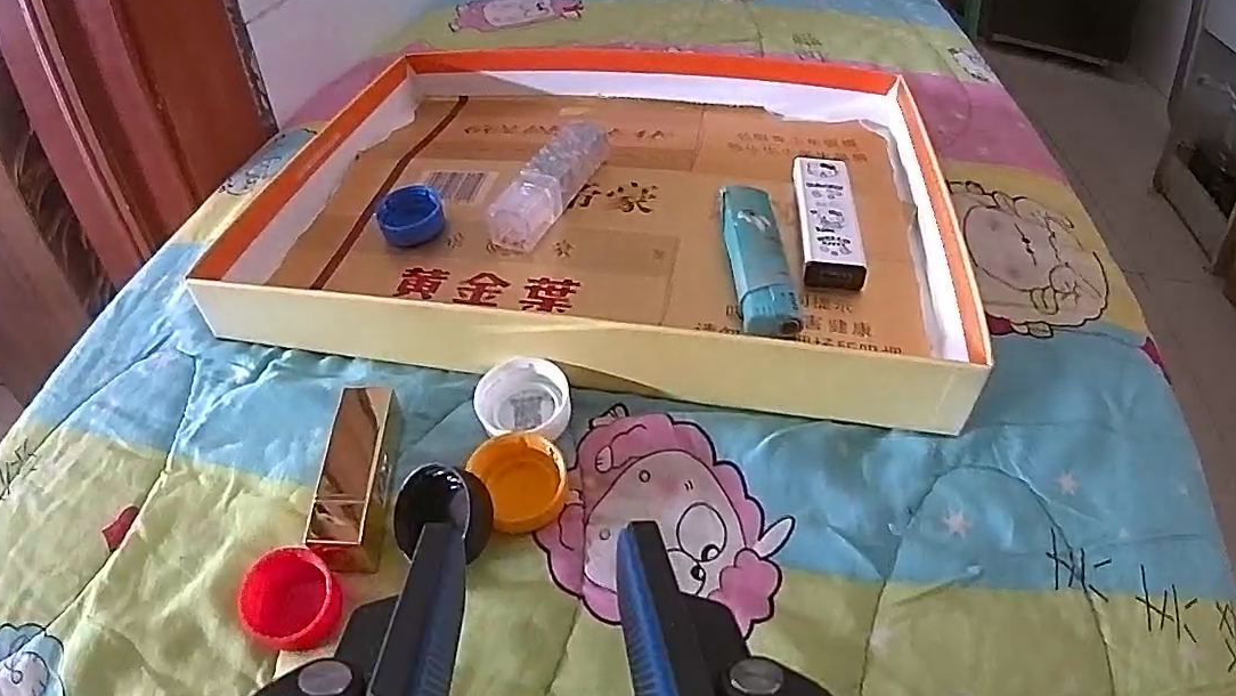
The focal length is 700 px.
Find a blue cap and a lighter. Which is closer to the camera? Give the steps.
Blue cap: at (412, 219), depth ≈ 31.5 cm
Lighter: at (756, 257), depth ≈ 25.7 cm
Compare the depths: 25.7 < 31.5
Closer to the camera: lighter
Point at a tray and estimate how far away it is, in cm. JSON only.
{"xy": [588, 354], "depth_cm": 22.6}
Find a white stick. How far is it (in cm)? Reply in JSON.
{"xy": [830, 223], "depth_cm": 26.9}
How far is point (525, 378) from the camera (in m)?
0.235
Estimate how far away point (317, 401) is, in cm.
24.6
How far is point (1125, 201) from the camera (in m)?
1.145
